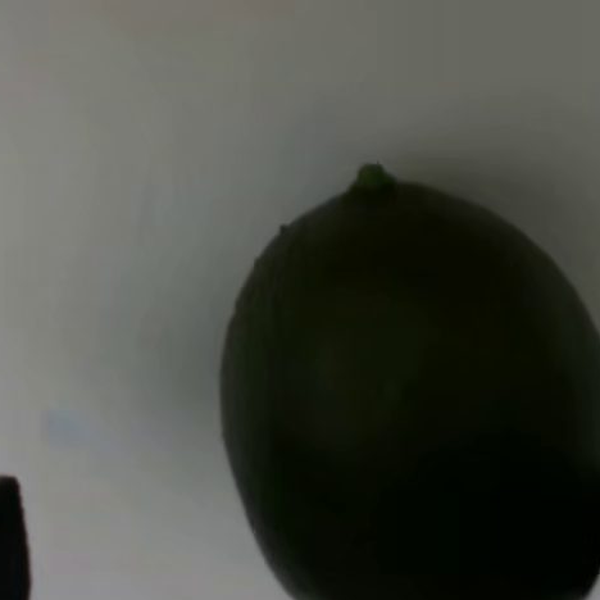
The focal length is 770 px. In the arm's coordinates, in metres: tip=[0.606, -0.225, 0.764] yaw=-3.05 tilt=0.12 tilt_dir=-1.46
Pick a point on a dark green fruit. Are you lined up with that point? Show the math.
Dark green fruit: at (423, 399)
Where the gripper would land: (311, 373)
Gap right in the picture ≈ 0.013 m
Gap up in the picture ≈ 0.024 m (measured parallel to the ground, though from here the point appears below the landing spot)
Picture right, in the arm's axes = (cos(yaw), sin(yaw)) = (cos(-3.05), sin(-3.05)) = (-0.996, -0.091)
Picture up, in the arm's axes = (-sin(yaw), cos(yaw)) = (0.091, -0.996)
Move = gap right × picture right + gap up × picture up = 0.013 × (-0.996, -0.091) + 0.024 × (0.091, -0.996) = (-0.011, -0.025) m
Target = tip + move = (0.606, -0.225) + (-0.011, -0.025) = (0.595, -0.250) m
Distance to move = √((-0.011)² + (-0.025)²) = 0.027 m
Lined up (within 0.02 m)? 0.027 ≥ 0.02, so no
